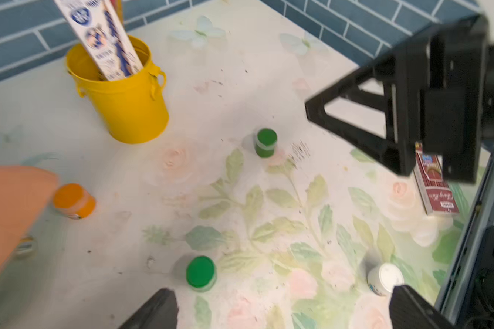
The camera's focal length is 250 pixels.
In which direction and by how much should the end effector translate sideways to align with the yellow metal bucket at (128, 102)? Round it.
left by 0.20 m
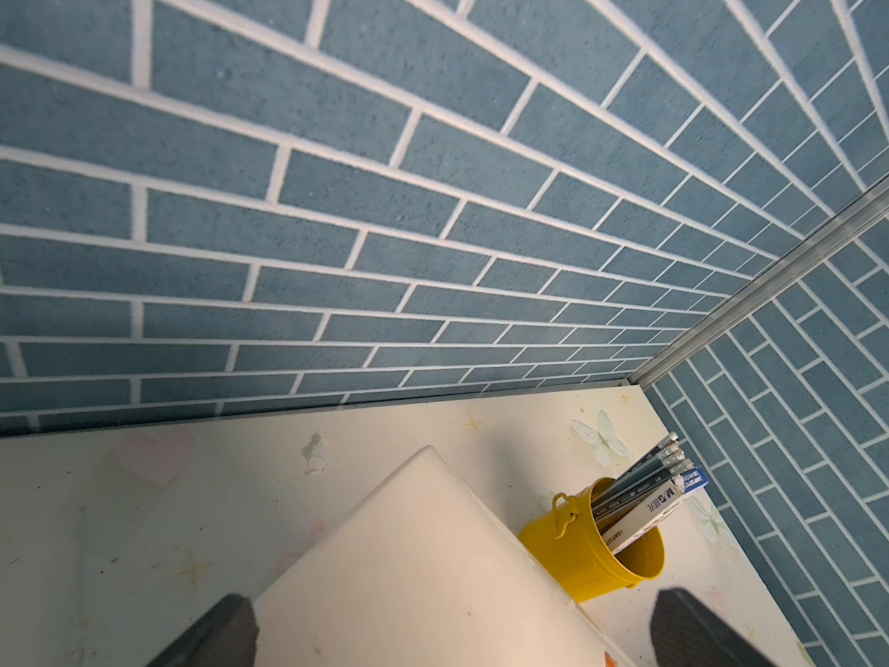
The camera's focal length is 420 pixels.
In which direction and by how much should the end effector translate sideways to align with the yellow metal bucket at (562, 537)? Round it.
right by 0.11 m
